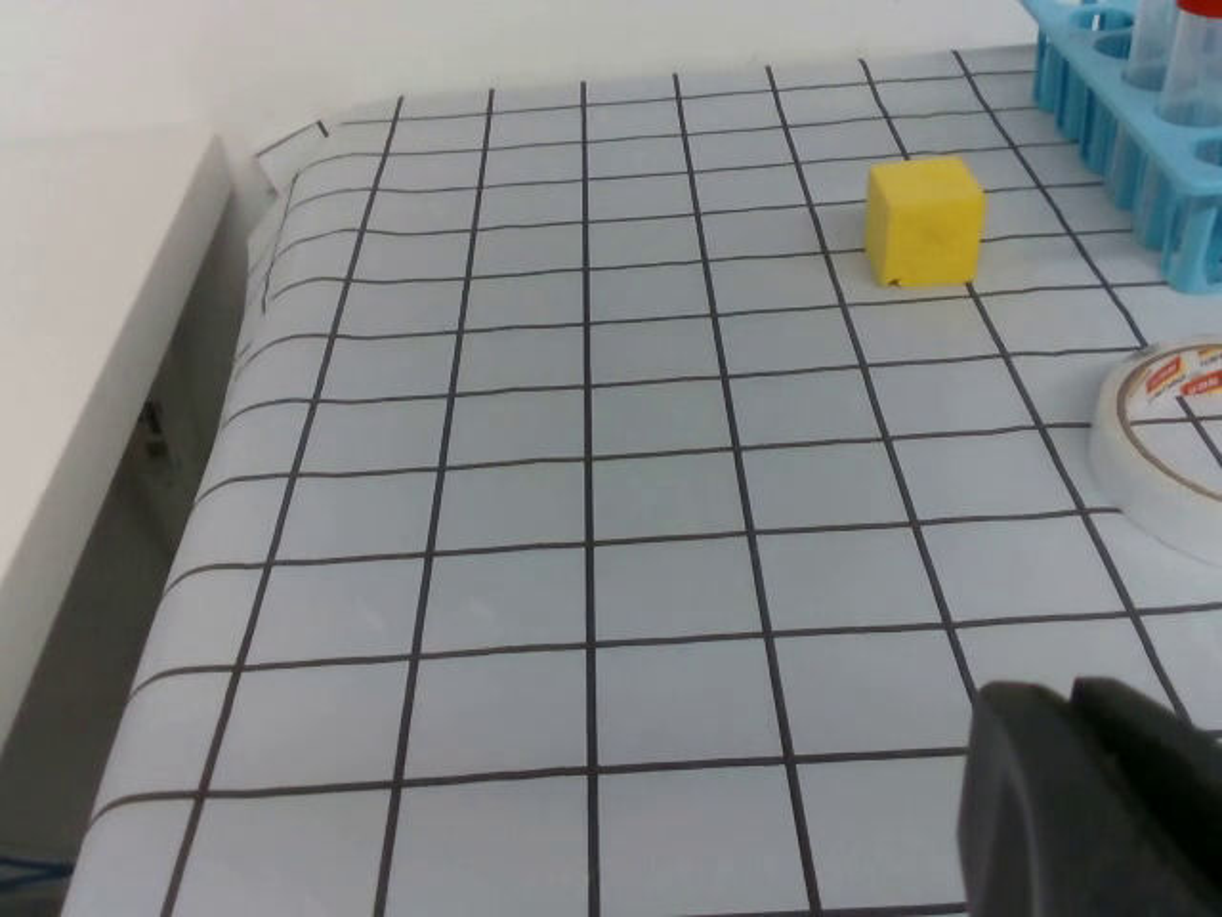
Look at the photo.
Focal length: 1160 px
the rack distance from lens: 0.464 m
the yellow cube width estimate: 0.046 m
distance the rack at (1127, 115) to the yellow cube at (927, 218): 0.095 m
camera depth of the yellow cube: 0.449 m
